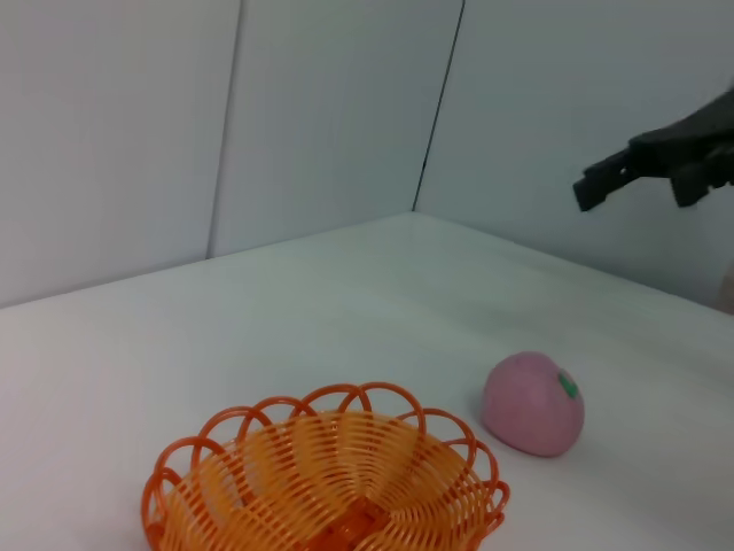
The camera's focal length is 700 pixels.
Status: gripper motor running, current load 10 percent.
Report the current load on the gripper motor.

The gripper motor's current load is 10 percent.

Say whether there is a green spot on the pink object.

Yes, there is.

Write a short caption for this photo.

An orange woven basket and a pink, peach-like object sit on a white surface beside pale walls.

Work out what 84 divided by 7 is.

84 divided by 7 is 12.

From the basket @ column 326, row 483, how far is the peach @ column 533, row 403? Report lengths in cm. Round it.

14 centimeters.

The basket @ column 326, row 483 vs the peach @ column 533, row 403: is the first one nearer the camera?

Yes.

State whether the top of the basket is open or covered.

Open

